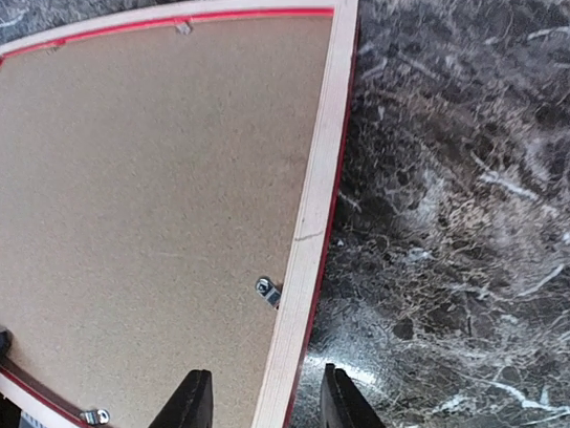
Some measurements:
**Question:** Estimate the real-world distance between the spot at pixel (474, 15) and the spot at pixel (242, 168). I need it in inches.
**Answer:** 8.1 in.

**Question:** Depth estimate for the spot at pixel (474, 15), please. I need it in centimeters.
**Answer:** 21.4 cm.

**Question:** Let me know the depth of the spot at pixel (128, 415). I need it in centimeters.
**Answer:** 17.9 cm.

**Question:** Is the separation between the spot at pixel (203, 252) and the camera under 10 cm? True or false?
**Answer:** False.

